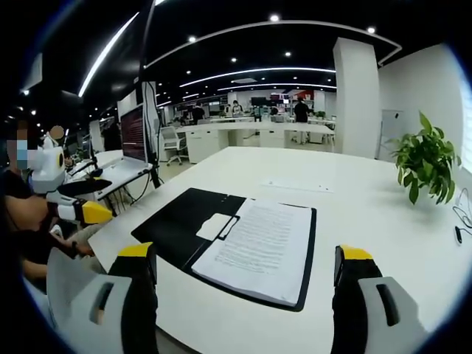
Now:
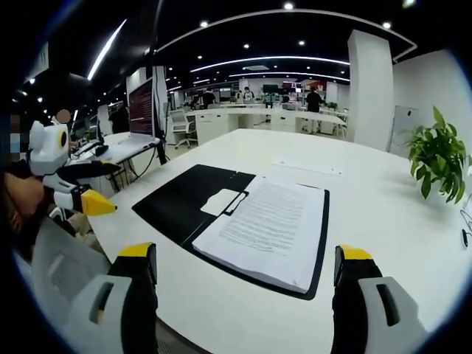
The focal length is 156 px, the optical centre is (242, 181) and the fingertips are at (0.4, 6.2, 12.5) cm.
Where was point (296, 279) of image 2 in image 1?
[284, 294]
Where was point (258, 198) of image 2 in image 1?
[248, 222]
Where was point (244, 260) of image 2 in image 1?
[238, 281]
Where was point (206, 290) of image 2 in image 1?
[206, 307]
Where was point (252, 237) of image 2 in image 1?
[244, 259]
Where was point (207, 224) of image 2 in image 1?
[203, 249]
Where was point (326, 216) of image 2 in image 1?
[313, 235]
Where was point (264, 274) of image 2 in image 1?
[256, 292]
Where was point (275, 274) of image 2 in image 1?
[266, 292]
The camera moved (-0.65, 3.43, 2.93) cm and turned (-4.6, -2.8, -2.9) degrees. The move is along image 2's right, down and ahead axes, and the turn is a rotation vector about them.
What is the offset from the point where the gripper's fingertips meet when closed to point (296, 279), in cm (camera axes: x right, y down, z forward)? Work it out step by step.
Match in image 1: (284, 294)
Lens distortion: too large to triangulate
Estimated depth ~ 19.1 cm
Right of the camera ~ 8.1 cm
Down from the camera ~ 14.8 cm
Offset = (right, down, depth) - fingertips = (8.1, 14.8, 19.1) - (0.4, 6.2, 12.5) = (7.7, 8.6, 6.6) cm
Between the fingers? no
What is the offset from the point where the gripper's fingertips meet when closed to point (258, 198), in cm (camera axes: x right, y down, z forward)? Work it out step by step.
Match in image 1: (248, 222)
Lens distortion: too large to triangulate
Estimated depth ~ 37.9 cm
Right of the camera ~ 4.0 cm
Down from the camera ~ 4.3 cm
Offset = (right, down, depth) - fingertips = (4.0, 4.3, 37.9) - (0.4, 6.2, 12.5) = (3.6, -1.9, 25.4) cm
Between the fingers? no
